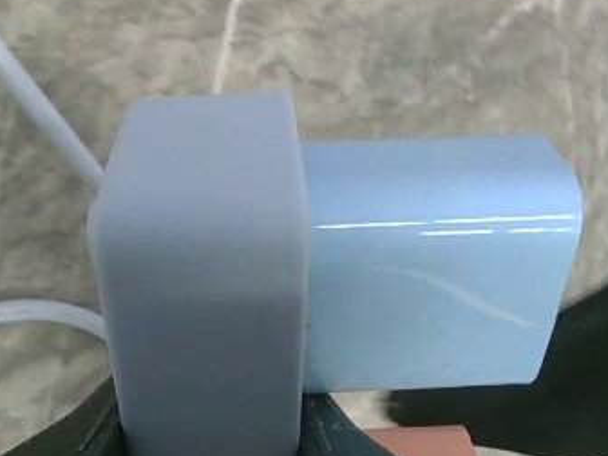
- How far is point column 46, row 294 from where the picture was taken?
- 24.0 cm
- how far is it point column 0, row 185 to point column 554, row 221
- 17.9 cm
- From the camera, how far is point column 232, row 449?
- 10.3 cm
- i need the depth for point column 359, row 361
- 11.7 cm
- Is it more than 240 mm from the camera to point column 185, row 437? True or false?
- False
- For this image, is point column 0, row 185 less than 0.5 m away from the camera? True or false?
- True
